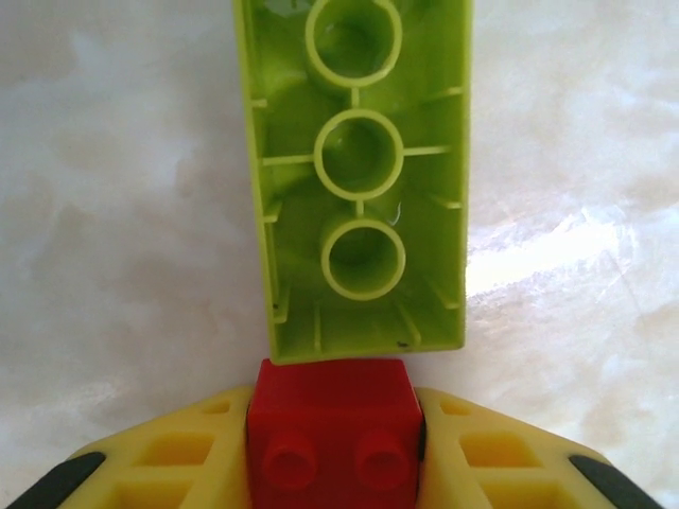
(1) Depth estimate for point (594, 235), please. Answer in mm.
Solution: Roughly 88 mm.
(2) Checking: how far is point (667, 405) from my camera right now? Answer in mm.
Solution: Roughly 101 mm.
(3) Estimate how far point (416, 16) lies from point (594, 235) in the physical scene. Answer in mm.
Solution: Roughly 58 mm.
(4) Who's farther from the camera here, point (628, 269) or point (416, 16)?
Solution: Point (628, 269).
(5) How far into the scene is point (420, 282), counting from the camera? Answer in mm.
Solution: Roughly 78 mm.
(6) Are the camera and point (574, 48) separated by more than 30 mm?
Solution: Yes.
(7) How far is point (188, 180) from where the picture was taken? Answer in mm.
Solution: Roughly 81 mm.
